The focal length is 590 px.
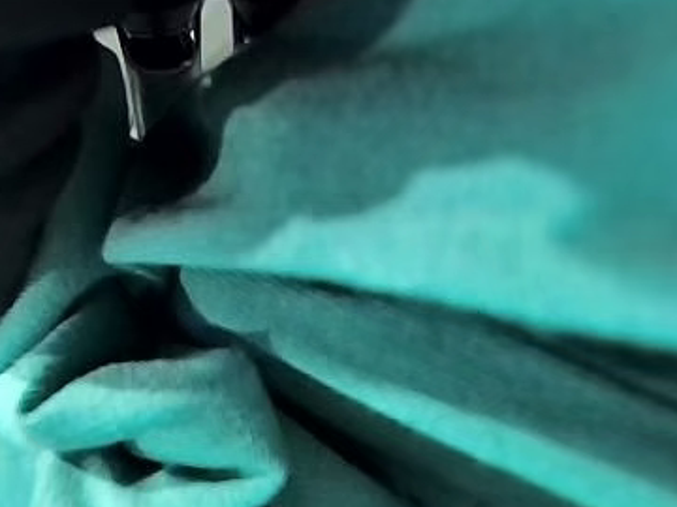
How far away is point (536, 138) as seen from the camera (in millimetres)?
76

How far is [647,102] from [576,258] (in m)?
0.02

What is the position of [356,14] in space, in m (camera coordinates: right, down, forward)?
(0.002, -0.029, 0.077)

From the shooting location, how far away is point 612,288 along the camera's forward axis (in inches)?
2.87

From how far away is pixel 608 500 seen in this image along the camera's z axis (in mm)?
72

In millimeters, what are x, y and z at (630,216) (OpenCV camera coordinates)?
(31, -4, 74)

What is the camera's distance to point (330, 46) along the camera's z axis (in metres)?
0.08

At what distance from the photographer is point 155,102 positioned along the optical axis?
9.1 centimetres

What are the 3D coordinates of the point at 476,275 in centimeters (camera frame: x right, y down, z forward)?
(1.6, 0.3, 7.6)

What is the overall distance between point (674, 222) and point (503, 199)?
17 mm

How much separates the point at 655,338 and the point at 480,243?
0.068 ft

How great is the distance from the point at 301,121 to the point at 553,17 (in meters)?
0.03

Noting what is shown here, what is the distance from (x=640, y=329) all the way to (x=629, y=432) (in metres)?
0.01

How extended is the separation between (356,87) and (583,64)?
25 mm

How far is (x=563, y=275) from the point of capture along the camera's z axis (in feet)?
0.24

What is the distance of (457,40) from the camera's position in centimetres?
7.7

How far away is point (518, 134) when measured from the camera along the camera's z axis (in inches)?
3.01

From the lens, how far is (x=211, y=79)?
0.08 meters
